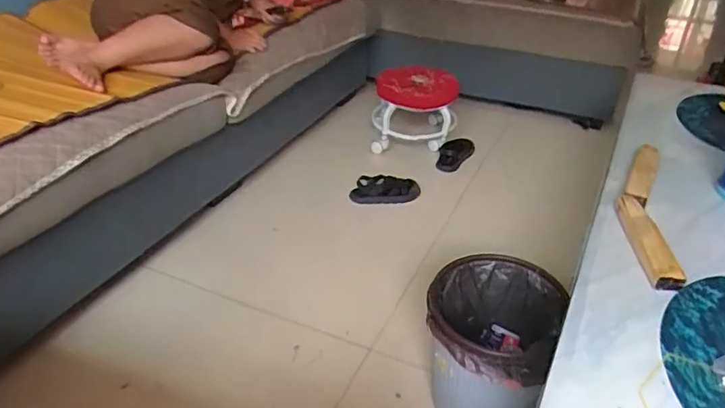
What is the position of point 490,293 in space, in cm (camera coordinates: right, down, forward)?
(25.6, 17.8, 105.3)

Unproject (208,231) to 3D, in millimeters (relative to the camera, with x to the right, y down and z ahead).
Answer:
(-439, 79, 1578)

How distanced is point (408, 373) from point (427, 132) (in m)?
0.98

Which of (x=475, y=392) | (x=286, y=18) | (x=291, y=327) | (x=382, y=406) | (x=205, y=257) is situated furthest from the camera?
(x=286, y=18)

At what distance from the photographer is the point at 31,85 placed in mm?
1261

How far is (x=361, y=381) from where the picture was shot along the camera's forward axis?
1.10 metres

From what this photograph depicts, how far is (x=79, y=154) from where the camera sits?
105.7cm

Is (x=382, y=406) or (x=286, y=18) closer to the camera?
(x=382, y=406)

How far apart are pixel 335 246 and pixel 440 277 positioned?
663mm

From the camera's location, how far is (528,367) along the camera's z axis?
2.606 ft

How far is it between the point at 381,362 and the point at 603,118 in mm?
1602

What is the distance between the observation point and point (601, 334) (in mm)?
683

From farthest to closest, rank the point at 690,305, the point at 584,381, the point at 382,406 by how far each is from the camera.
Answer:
the point at 382,406
the point at 690,305
the point at 584,381

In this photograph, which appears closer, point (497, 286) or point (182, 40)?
point (497, 286)

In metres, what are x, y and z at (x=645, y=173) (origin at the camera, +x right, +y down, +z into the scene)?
(0.524, -0.056, 0.957)

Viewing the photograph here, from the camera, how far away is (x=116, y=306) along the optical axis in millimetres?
1345

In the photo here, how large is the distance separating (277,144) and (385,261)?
0.59 meters

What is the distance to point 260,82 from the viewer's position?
1.45m

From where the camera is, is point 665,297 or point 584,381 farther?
point 665,297

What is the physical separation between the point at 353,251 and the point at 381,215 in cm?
16.4

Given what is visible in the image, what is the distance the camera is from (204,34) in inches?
50.39

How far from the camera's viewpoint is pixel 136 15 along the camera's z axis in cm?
134.9

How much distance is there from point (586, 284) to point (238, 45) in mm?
1161
